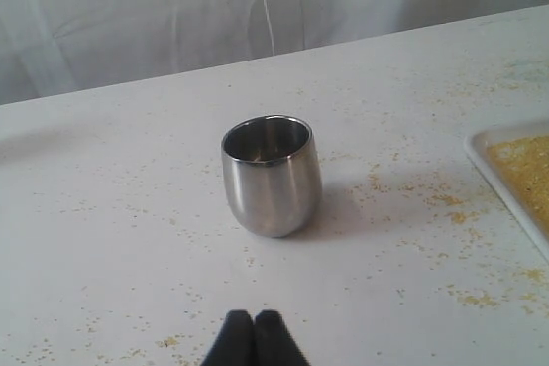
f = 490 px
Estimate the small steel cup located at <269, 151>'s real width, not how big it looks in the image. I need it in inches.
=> 2.7 inches
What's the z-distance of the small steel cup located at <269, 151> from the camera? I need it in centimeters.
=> 39.1 centimeters
